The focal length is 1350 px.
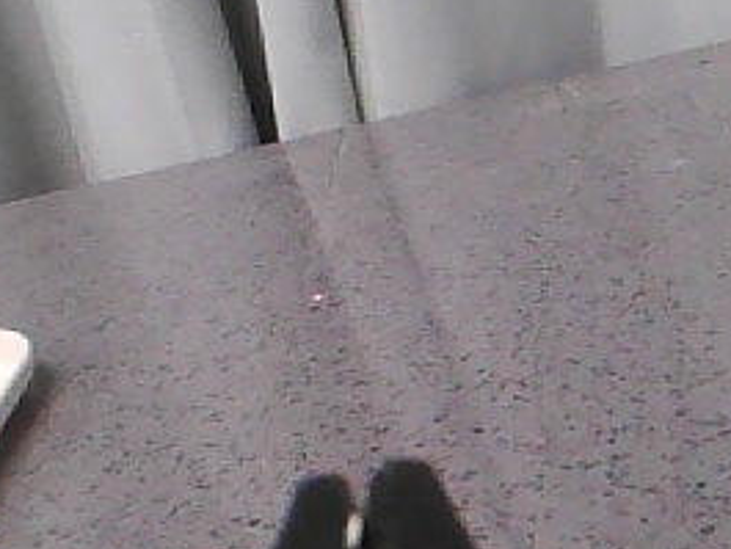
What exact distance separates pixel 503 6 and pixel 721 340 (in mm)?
322

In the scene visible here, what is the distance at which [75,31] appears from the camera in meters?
0.656

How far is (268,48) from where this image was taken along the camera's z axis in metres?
0.645

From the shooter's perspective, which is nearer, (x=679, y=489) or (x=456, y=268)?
(x=679, y=489)

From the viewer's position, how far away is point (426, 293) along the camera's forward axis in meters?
0.447

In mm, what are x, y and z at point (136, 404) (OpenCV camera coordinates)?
(-71, 40, 422)

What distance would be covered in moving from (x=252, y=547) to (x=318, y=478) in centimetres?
2.3

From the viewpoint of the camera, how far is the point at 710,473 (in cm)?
31.3

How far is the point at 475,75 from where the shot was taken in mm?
659

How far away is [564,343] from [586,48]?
1.066ft

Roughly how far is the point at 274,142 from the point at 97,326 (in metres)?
0.208

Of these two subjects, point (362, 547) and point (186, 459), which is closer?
point (362, 547)

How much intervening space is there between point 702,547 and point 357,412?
11.9cm

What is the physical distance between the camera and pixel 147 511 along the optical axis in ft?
1.180

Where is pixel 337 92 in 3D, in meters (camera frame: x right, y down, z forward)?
(-0.013, -0.088, 0.653)

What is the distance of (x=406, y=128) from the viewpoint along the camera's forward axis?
62.3 centimetres

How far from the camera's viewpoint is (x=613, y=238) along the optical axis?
45.0 centimetres

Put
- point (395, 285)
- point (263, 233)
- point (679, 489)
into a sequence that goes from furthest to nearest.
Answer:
point (263, 233) → point (395, 285) → point (679, 489)

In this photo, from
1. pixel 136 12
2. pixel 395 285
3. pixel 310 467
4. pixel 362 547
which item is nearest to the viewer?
pixel 362 547

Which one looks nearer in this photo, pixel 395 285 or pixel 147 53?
pixel 395 285

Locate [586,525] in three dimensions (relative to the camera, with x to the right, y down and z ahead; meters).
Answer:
(0.049, 0.056, 0.306)

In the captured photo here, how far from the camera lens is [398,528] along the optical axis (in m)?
0.101

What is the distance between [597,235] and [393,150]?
0.530 feet
